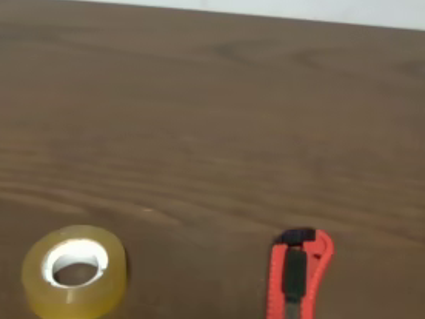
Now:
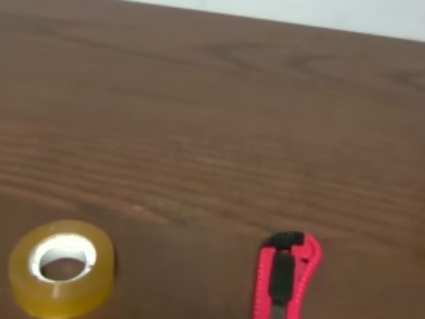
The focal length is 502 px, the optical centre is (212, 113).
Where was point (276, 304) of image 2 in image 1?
[289, 301]
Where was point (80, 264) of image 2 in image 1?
[93, 268]
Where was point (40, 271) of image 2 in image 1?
[53, 277]
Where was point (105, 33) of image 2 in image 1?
[110, 37]
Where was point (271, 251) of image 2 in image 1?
[283, 248]
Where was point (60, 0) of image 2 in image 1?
[64, 7]
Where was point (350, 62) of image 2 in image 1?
[356, 55]
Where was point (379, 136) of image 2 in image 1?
[388, 128]
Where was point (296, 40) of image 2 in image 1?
[301, 36]
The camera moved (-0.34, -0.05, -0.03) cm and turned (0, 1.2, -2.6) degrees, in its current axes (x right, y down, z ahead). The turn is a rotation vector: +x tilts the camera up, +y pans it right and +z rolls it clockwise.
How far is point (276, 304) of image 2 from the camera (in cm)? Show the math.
In image 1: (289, 301)
Lens distortion: small
With the camera's turn undone = (289, 301) rotated by (0, -1.2, 2.6) degrees = (270, 304)
Shift in x = 270 - 276 = -6 px, too small to triangulate
Depth by eye ~ 28.0 cm
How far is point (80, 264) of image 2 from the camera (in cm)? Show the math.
In image 1: (93, 268)
Lens distortion: small
With the camera's turn undone = (93, 268) rotated by (0, -1.2, 2.6) degrees = (75, 263)
Shift in x = 75 - 80 = -5 px, too small to triangulate
Depth by eye ~ 29.0 cm
